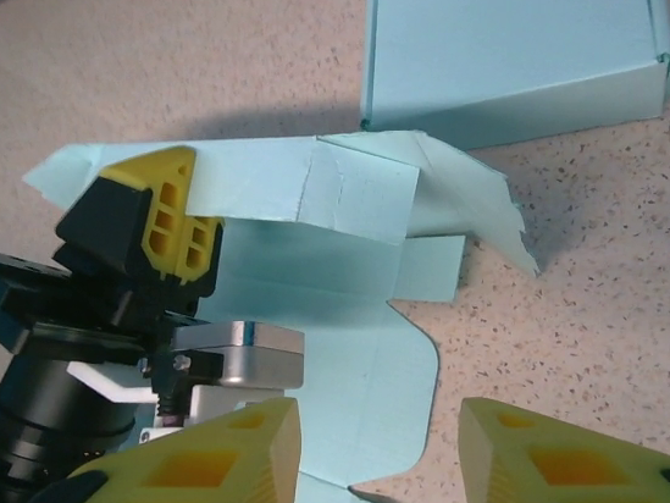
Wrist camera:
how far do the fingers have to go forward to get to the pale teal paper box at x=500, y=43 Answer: approximately 0.196 m
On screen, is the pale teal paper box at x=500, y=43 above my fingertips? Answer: yep
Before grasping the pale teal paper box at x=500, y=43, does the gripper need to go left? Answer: nope
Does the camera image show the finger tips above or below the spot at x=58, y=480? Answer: above
